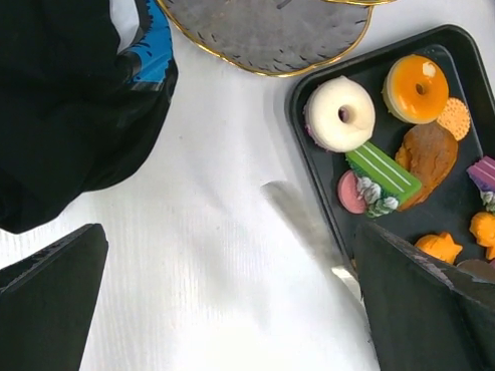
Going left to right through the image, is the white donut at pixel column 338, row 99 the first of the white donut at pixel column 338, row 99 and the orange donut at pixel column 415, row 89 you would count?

yes

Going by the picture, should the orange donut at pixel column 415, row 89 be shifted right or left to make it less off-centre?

left

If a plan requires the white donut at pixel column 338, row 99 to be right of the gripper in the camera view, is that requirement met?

yes

